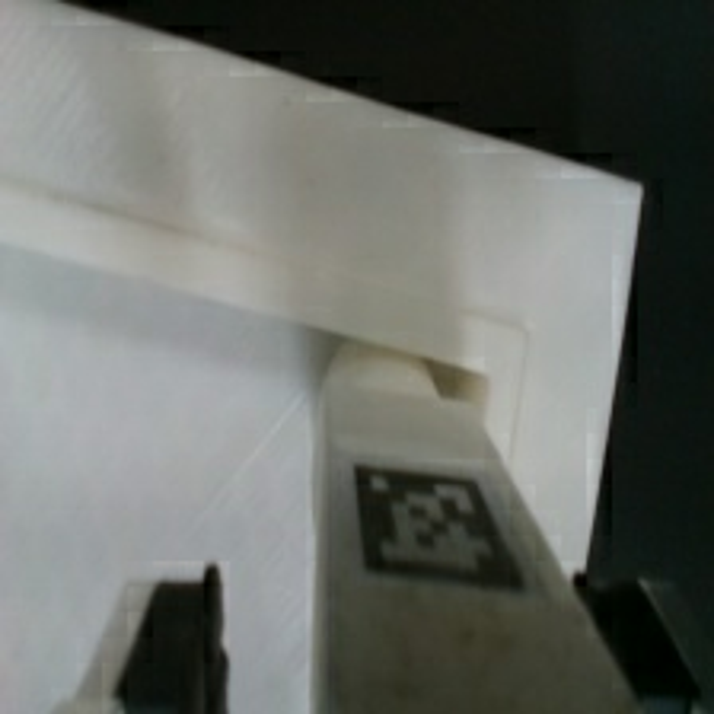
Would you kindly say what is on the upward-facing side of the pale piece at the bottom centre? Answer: A black-and-white square marker
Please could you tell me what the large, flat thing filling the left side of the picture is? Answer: It is a white panel with a raised rim.
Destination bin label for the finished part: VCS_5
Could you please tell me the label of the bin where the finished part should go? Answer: The finished part should go in the bin labelled VCS_5.
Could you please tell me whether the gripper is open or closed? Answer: The gripper is open, with its fingers apart.
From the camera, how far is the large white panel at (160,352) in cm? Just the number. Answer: 13.0
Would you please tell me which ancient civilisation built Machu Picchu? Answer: Machu Picchu was built by the Inca civilisation.
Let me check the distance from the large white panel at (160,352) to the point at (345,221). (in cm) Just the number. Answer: 5.8
